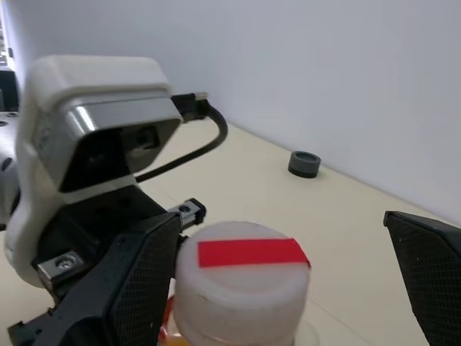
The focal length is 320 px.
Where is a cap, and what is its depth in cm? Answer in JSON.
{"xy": [240, 292], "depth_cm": 8.7}
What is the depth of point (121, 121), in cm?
10.0
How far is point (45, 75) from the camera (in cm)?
9.3
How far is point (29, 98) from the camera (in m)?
0.10
